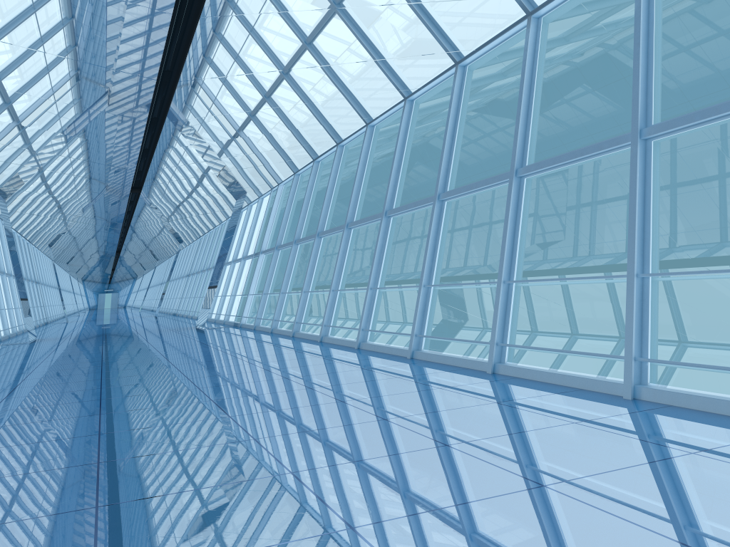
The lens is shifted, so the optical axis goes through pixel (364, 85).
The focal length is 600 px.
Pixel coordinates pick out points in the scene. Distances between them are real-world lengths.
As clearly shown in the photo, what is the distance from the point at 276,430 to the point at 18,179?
13821 millimetres

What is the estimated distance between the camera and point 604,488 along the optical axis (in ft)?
9.42

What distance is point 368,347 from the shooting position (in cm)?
974

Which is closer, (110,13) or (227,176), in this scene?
(110,13)

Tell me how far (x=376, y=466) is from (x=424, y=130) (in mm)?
36649

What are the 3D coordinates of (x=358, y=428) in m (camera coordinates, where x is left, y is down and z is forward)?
(0.04, 2.50, 4.39)

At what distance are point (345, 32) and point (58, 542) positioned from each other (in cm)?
551

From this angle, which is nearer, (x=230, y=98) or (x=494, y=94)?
(x=230, y=98)

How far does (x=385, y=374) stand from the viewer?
6991 millimetres

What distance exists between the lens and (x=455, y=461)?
3.45 m

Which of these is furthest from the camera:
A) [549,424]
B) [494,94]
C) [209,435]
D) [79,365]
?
[494,94]

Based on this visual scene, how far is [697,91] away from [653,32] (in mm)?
51981

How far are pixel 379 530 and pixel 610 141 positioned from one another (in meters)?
4.55

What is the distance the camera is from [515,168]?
752 cm

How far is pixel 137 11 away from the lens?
5826 mm

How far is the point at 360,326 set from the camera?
402 inches

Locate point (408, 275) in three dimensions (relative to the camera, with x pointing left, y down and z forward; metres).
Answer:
(-2.32, 10.26, 32.50)

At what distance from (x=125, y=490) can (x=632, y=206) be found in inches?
177

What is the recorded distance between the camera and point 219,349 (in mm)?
11490

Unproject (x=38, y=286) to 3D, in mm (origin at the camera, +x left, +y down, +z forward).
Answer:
(18404, 11357, 34058)

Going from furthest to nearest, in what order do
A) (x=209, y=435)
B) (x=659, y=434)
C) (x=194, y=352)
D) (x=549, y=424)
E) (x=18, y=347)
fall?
(x=18, y=347) > (x=194, y=352) > (x=209, y=435) > (x=549, y=424) > (x=659, y=434)

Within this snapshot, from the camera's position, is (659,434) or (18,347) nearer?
(659,434)

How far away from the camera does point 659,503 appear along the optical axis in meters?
2.65
